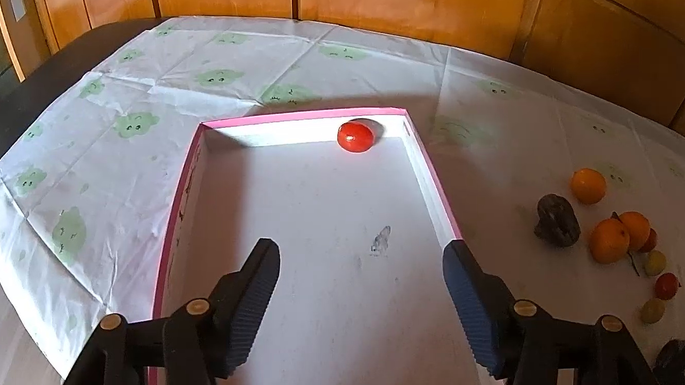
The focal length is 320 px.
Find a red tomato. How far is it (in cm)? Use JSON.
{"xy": [355, 136], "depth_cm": 25.9}
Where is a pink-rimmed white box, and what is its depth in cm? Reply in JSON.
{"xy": [361, 371], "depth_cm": 14.9}
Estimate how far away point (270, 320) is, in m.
0.17
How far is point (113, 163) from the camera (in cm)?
24.8
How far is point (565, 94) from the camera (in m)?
0.39
